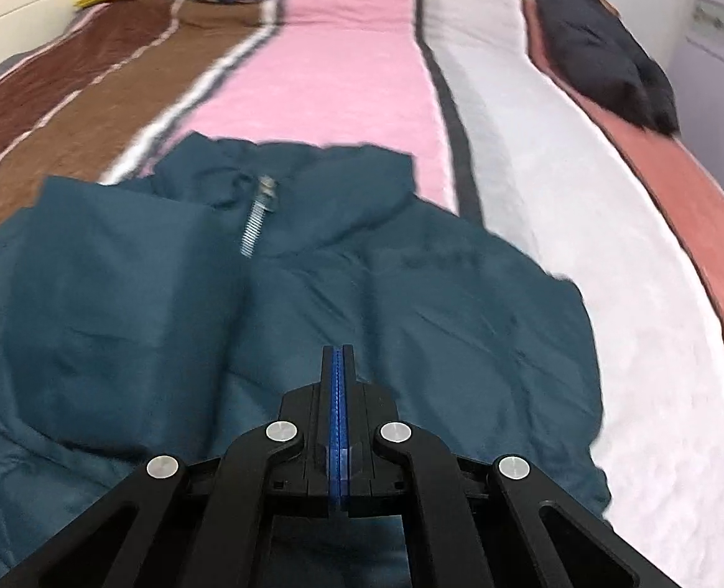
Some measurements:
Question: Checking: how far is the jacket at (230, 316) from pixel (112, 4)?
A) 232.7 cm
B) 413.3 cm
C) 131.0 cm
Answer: C

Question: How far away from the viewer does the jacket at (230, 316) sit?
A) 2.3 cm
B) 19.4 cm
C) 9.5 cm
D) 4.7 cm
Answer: B

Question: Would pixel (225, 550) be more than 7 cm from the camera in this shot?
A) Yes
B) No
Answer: B

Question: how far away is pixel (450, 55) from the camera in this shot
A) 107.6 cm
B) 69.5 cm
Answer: B

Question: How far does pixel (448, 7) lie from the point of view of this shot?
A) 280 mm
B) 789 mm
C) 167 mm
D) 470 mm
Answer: B

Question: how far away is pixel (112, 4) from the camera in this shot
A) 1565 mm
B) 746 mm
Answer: B

